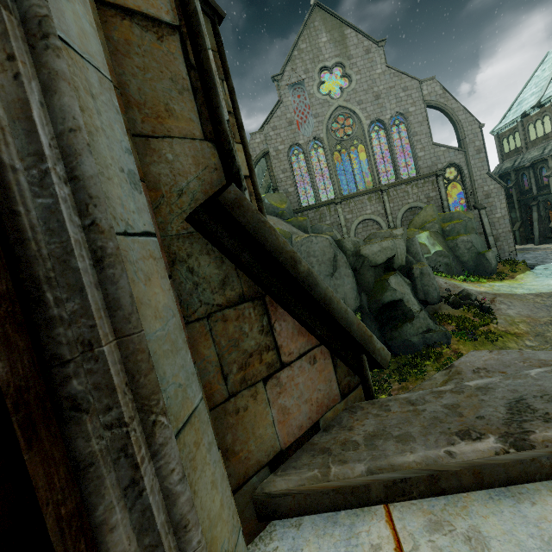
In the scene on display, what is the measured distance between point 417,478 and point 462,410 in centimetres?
56

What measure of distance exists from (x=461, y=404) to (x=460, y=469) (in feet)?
1.62

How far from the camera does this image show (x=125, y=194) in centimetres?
103

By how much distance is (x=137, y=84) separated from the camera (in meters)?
1.34

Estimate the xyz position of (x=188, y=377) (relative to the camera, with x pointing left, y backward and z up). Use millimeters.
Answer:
(362, -1142, -419)

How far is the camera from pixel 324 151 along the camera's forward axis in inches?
1180

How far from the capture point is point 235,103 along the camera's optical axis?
401 centimetres

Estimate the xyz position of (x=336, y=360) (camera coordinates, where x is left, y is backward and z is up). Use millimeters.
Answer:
(-444, -2018, -621)

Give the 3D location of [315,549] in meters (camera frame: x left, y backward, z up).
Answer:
(-0.19, -1.34, -1.33)

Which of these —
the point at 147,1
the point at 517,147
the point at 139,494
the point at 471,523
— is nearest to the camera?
the point at 139,494

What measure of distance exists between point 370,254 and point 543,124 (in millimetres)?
29787

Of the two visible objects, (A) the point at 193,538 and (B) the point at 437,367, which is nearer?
(A) the point at 193,538

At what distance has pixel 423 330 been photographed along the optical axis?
50.3 ft

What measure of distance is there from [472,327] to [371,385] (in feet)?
55.8

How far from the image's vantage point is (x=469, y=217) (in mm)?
26297

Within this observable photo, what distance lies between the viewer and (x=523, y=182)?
1256 inches

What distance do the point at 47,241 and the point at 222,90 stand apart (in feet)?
13.6

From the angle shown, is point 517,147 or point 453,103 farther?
point 517,147

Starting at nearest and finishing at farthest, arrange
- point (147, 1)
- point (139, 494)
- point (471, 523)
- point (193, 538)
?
1. point (139, 494)
2. point (193, 538)
3. point (471, 523)
4. point (147, 1)

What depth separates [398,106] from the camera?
2881cm

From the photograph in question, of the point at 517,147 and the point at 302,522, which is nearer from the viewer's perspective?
the point at 302,522

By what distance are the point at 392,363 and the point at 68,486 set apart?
17018 mm

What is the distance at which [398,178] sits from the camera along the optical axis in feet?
96.3
